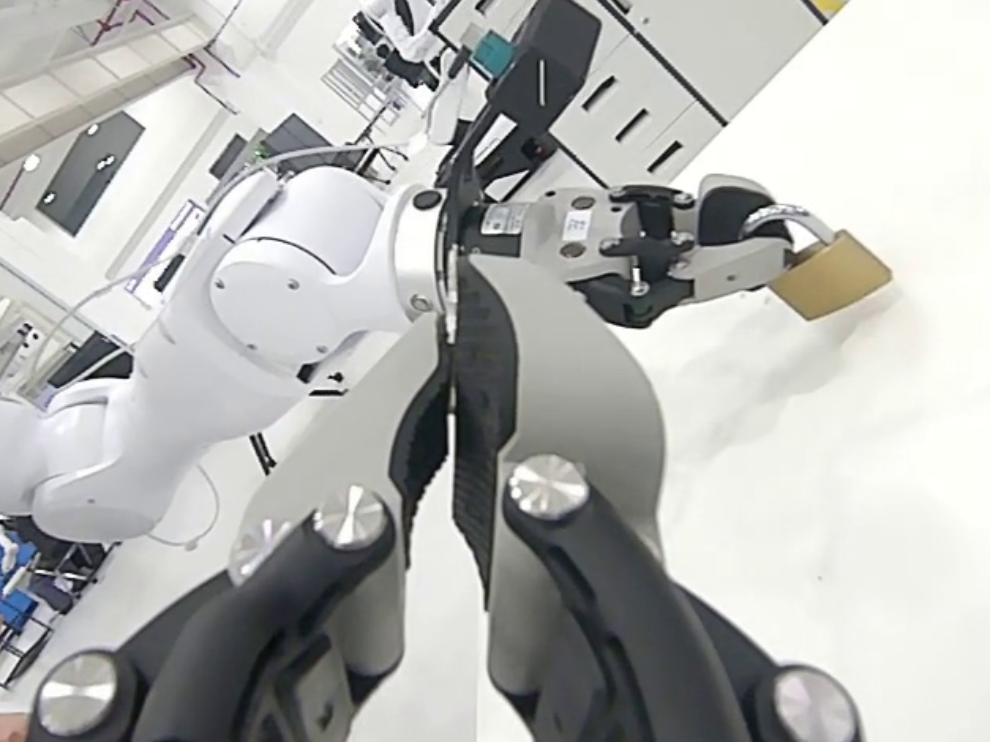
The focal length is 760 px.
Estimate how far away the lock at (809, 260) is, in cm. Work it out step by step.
True size ≈ 3.7 cm
Edges: (779, 296), (834, 231)
Apparent size = √((834 − 779)² + (296 − 231)²) = 85 px
Distance from the camera = focal length × true size ÷ apparent size = 760 × 3.7 ÷ 85 = 33.1 cm
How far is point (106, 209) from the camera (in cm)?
603.6
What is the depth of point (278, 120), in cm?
621.9
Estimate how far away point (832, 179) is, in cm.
43.5
